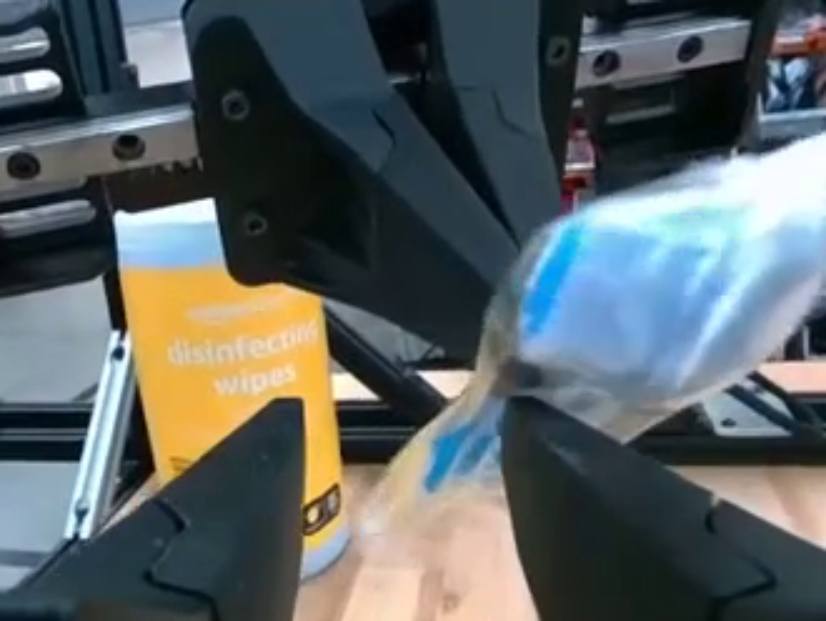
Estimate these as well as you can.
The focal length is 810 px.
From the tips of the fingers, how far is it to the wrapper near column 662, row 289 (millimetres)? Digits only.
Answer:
38
